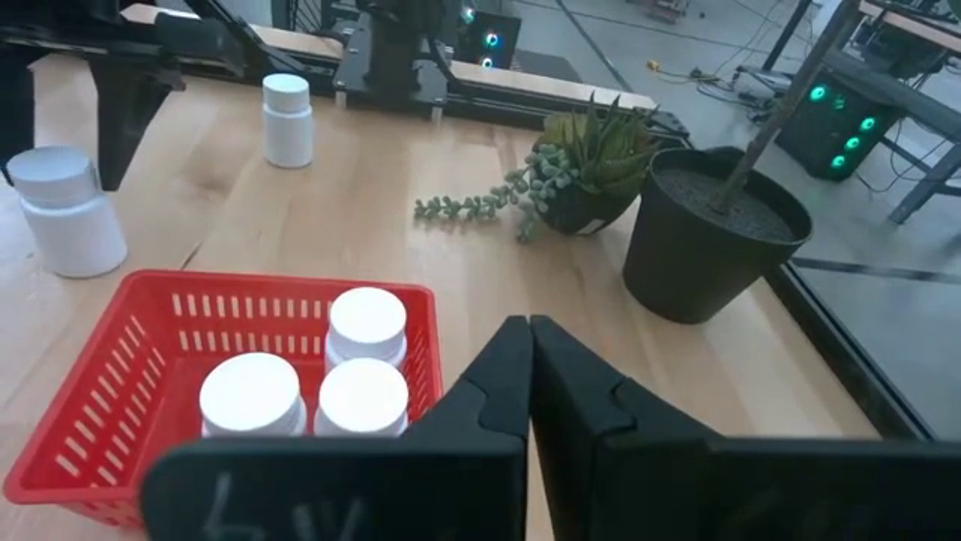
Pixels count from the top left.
To move the bottle located at column 65, row 203 farther from the middle of the picture, which way would it have to go, left or right? Return JSON.
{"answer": "left"}
Which direction, right or left, would a camera pan that heads toward the bottle located at column 65, row 203? Return JSON.
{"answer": "left"}
Of the two upright gridlines in a rule-of-thirds overlay, which one, right or left, is more distant from the dark pot located at column 695, row 263? Return JSON.
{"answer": "left"}
